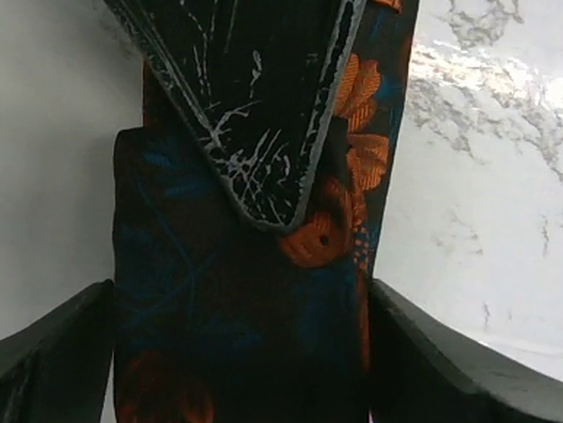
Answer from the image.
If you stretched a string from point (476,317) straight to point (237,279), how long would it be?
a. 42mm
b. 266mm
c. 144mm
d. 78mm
d.
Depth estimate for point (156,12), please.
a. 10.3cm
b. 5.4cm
a.
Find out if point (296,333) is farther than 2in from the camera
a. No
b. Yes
b.
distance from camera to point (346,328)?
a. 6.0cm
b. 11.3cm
b.
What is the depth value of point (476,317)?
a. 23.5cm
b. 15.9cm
b.
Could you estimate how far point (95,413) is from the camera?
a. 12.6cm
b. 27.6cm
a.
